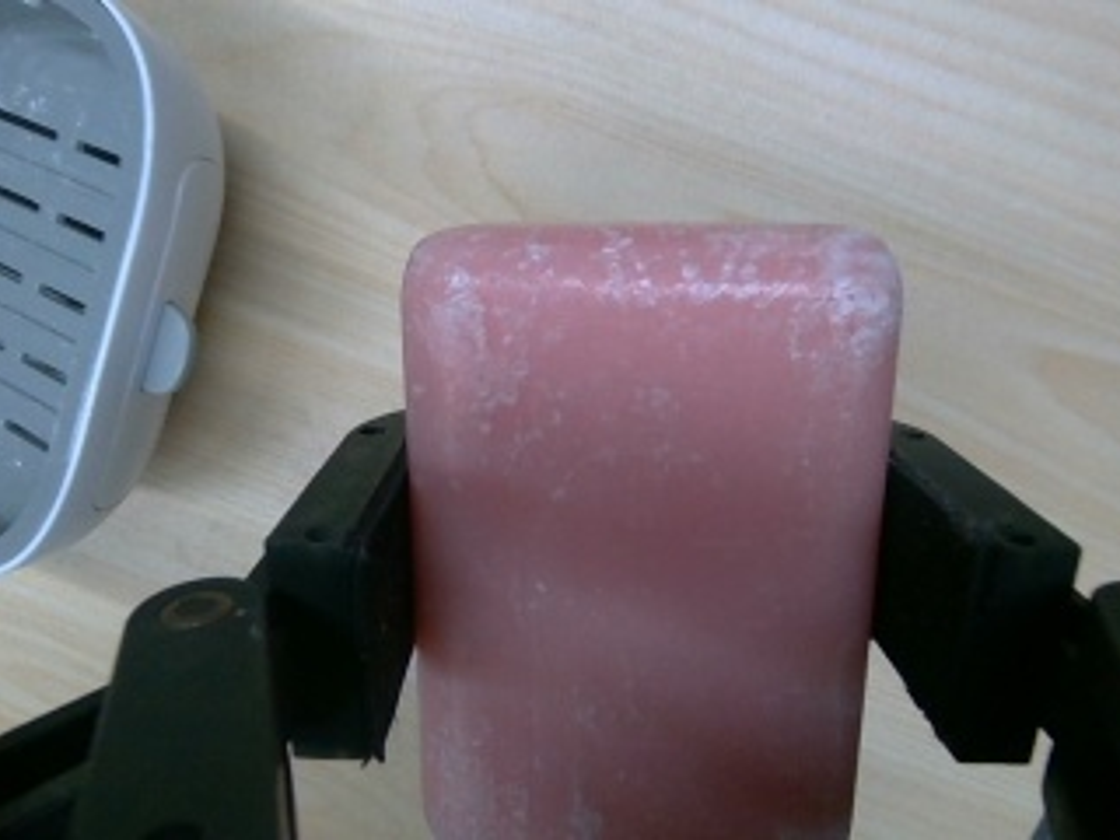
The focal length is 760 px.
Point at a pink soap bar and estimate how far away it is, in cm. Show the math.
Position in the image: (649, 365)
Endpoints: (418, 533), (876, 533)
Apparent size = 876 − 418 = 458 px
Physical size ≈ 4.7 cm
Distance = focal length × physical size ÷ apparent size = 760 × 4.7 ÷ 458 = 7.8 cm
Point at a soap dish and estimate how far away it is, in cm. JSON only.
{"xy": [33, 169], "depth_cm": 17.0}
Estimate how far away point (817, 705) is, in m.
0.079
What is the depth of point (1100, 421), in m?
0.195
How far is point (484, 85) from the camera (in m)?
0.193
